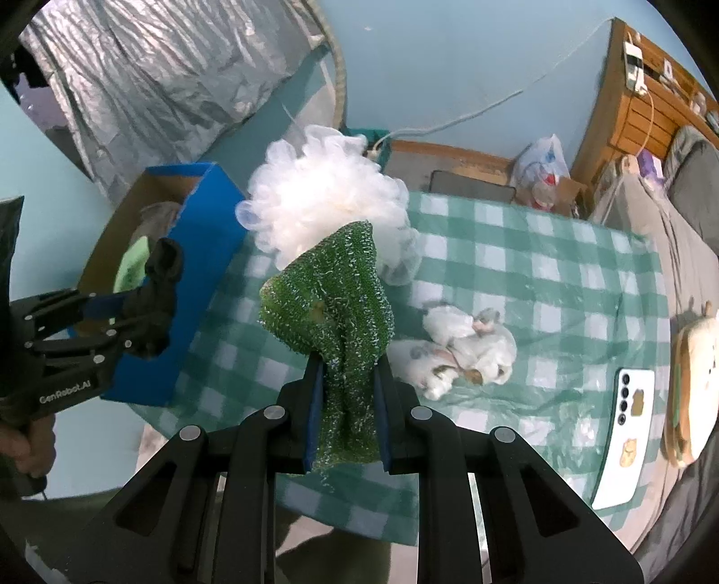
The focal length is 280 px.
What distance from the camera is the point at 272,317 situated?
0.118m

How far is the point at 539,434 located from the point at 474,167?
1293mm

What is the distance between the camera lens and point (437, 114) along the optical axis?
1003mm

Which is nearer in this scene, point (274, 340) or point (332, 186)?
point (332, 186)

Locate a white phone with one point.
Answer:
(627, 426)

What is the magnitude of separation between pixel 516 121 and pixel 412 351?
120.0 centimetres

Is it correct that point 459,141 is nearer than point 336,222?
No

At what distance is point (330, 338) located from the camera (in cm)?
10.9

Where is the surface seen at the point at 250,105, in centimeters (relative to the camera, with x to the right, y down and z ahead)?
(-23.2, -44.0, 52.1)

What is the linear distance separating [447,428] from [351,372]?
47 millimetres

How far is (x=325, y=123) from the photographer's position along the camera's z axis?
1.114m

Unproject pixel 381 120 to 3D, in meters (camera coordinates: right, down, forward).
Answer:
(0.161, -0.817, 1.146)

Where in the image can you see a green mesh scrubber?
(337, 306)

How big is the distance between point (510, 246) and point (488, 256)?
3.1 centimetres

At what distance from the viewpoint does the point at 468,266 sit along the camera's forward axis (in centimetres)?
27.1

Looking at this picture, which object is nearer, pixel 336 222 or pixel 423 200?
pixel 336 222

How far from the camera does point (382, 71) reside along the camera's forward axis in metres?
0.879

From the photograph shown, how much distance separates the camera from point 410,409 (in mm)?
78

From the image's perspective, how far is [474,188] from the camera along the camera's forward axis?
796 mm
